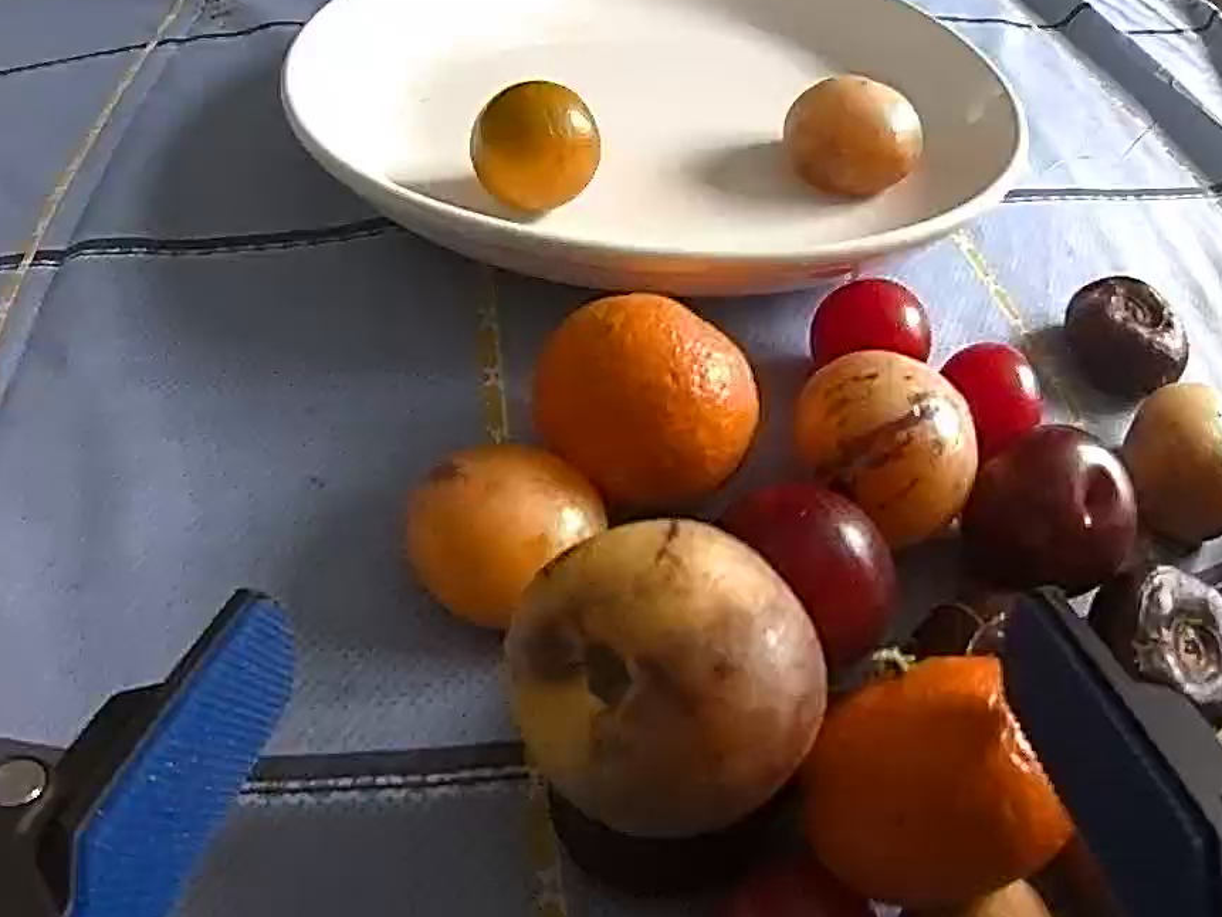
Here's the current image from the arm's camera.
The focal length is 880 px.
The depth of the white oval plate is 360 mm.
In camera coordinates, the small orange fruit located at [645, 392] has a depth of 165 mm.
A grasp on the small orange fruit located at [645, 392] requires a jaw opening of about 45 mm.
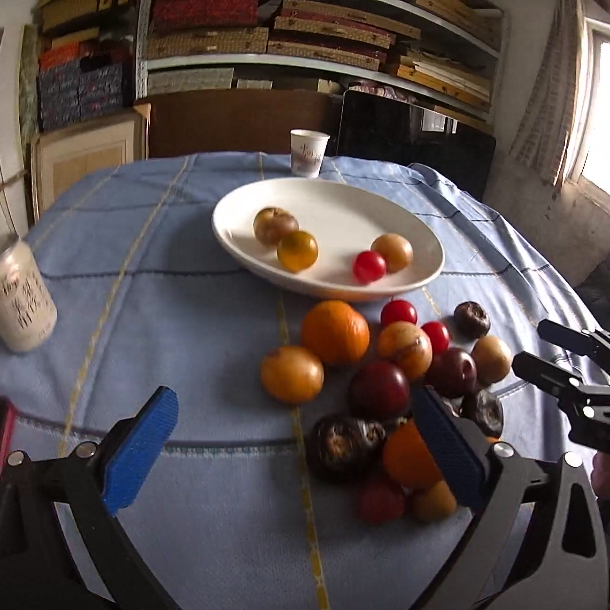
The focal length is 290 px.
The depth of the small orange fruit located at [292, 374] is 169 mm.
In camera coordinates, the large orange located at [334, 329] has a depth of 178 mm.
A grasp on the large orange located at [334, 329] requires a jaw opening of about 46 mm.
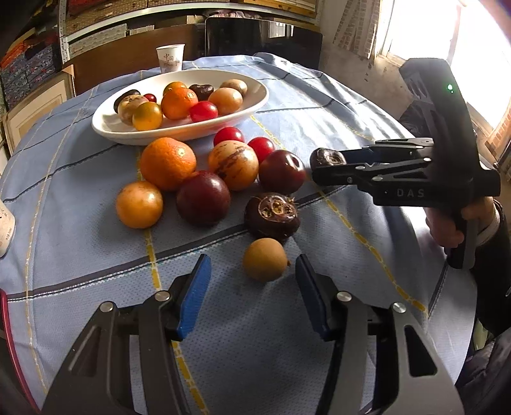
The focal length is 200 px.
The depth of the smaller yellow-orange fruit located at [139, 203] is 122 mm.
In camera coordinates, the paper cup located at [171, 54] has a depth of 327 mm.
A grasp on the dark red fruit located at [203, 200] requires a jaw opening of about 38 mm.
